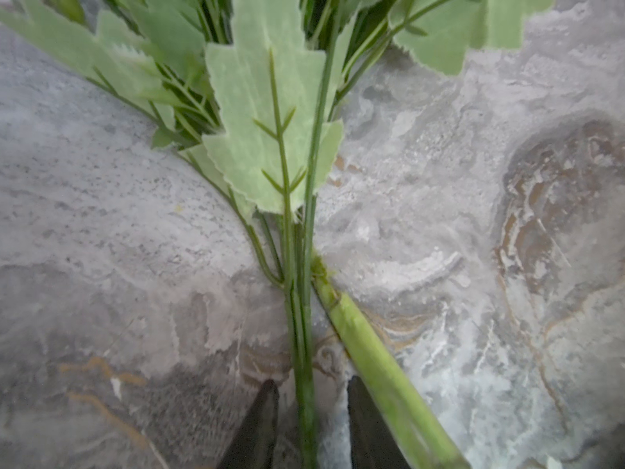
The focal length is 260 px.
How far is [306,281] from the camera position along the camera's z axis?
0.309 ft

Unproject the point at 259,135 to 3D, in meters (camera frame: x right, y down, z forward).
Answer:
(-0.016, -0.028, 0.080)

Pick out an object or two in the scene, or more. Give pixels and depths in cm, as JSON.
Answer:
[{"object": "thicker pale-green stem", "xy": [387, 377], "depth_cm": 9.1}, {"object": "thin green stem", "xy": [304, 324], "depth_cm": 9.8}]

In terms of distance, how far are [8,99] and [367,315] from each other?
0.159 meters

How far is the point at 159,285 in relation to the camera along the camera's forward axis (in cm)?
9.8

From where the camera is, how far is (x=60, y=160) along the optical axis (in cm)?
10.0

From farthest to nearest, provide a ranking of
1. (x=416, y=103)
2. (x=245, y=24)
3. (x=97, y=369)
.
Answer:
(x=416, y=103), (x=97, y=369), (x=245, y=24)

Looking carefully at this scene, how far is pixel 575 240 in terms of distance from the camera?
12.9 centimetres

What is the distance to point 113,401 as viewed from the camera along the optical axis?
8.9cm

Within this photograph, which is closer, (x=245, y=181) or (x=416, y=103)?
(x=245, y=181)

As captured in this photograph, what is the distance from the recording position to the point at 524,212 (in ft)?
0.417

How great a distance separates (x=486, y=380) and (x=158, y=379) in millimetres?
131

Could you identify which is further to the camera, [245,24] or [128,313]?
[128,313]

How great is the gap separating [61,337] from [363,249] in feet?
0.377

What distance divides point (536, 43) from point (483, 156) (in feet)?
0.246

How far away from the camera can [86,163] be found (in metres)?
0.101

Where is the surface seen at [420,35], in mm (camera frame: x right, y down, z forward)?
(39, -67, 97)

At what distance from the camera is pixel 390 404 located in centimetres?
8.8
